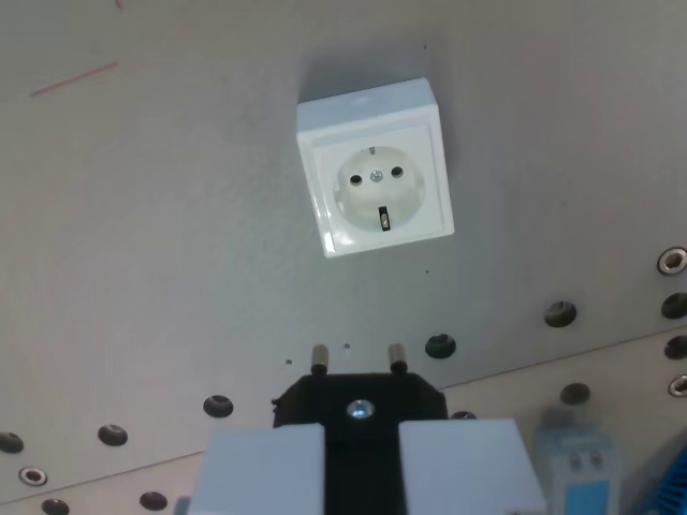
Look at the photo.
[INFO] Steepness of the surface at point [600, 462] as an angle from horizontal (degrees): 31°
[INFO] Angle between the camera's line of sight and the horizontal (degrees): 63°
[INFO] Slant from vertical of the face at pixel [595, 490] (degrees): 85°
